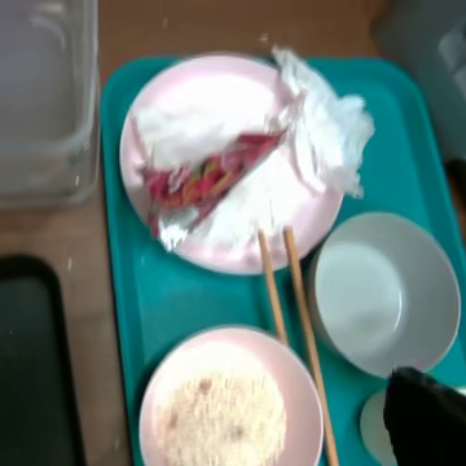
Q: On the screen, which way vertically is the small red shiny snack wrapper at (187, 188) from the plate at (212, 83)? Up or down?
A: down
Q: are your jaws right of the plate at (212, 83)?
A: nope
